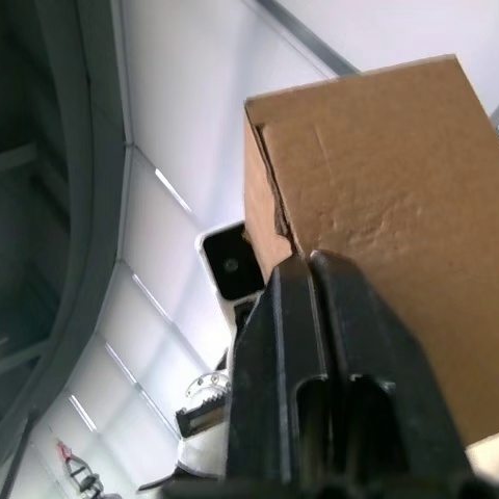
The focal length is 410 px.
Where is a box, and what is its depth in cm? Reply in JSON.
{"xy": [382, 168], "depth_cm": 10.9}
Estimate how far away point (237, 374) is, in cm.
6.4
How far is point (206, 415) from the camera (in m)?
0.180
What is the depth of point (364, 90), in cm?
11.6
